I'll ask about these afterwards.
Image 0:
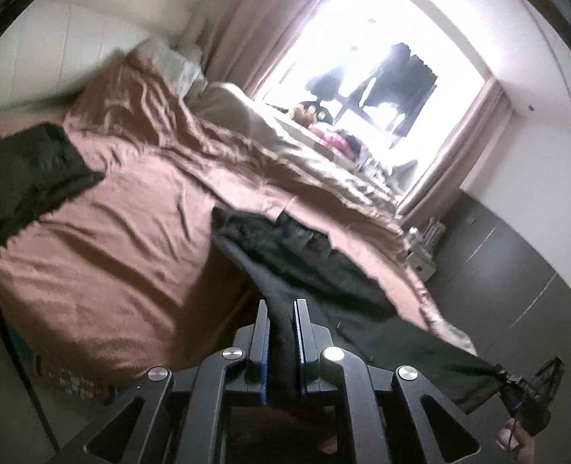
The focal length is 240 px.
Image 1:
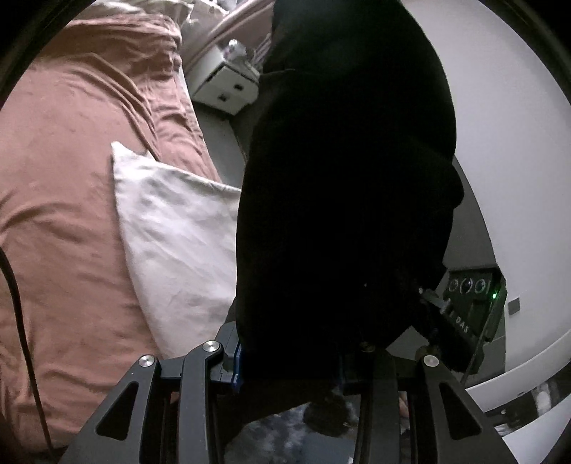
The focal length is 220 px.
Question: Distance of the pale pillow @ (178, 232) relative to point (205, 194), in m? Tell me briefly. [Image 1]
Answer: Around 0.097 meters, point to point.

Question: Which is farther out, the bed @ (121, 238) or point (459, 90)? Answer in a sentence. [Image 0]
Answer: Point (459, 90) is deeper.

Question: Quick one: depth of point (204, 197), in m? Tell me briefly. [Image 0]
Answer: 0.587 meters, roughly.

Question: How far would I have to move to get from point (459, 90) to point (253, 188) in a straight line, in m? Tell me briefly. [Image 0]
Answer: roughly 2.340 meters

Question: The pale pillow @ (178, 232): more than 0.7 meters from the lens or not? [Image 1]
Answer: No

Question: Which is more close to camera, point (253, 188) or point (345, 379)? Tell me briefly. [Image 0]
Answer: Point (345, 379), it seems.

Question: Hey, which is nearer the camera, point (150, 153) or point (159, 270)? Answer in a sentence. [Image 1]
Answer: Point (159, 270) is nearer the lens.

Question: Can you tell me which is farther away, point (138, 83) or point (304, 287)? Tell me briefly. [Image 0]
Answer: Probably point (138, 83).

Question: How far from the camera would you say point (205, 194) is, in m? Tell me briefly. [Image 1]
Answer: Approximately 0.357 meters.

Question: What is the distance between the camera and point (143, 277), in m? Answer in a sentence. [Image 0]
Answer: It's roughly 0.293 meters from the lens.

